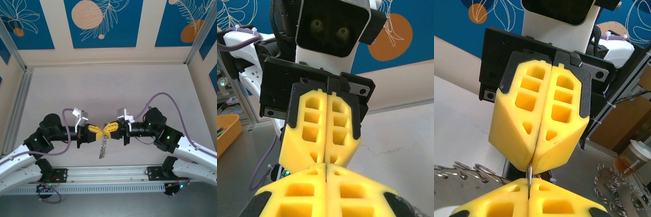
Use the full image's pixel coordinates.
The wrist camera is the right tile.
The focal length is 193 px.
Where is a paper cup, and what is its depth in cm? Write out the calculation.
Pixel: (633, 156)
Edge pixels: (623, 174), (644, 145)
Size in the image = √((644 - 623)² + (174 - 145)²) = 36 px
Physical size ≈ 13.7 cm
Distance from the camera = focal length × physical size / size in the image = 193 × 13.7 / 36 = 73.4 cm
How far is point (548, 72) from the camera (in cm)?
11.3
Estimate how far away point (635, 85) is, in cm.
67.9
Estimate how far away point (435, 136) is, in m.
0.48
